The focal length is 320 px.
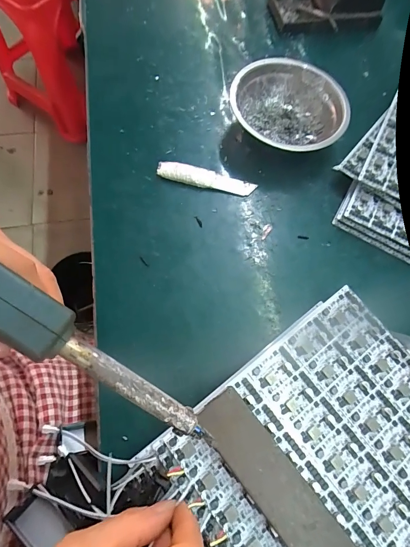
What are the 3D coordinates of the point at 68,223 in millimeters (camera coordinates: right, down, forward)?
(-479, -175, 1117)

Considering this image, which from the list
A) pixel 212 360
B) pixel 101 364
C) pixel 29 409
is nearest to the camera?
pixel 101 364

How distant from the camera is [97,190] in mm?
332

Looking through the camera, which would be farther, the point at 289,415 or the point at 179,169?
the point at 179,169

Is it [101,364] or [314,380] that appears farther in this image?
[314,380]

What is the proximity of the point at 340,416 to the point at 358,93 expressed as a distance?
1.277 feet

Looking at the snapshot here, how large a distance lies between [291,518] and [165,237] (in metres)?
0.24

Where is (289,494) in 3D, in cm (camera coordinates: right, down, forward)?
(5.5, 14.4, 20.9)

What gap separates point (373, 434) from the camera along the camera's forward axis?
0.24m

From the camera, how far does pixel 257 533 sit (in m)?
0.22

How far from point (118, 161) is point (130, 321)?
0.18 meters

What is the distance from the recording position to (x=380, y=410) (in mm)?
251

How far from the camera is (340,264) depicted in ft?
1.06

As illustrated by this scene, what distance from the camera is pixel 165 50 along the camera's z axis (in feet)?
1.32

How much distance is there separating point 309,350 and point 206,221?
159mm

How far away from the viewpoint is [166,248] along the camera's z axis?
31.4 centimetres

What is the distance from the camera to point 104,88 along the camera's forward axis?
0.38 m

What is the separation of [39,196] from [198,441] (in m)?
1.11

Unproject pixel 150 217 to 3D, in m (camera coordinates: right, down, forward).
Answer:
(-0.055, -0.057, 0.324)

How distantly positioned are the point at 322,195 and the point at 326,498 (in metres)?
0.28

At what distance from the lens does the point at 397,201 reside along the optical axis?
12.74 inches

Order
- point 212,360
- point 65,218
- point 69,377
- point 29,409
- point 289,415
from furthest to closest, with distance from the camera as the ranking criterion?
point 65,218 → point 69,377 → point 29,409 → point 212,360 → point 289,415
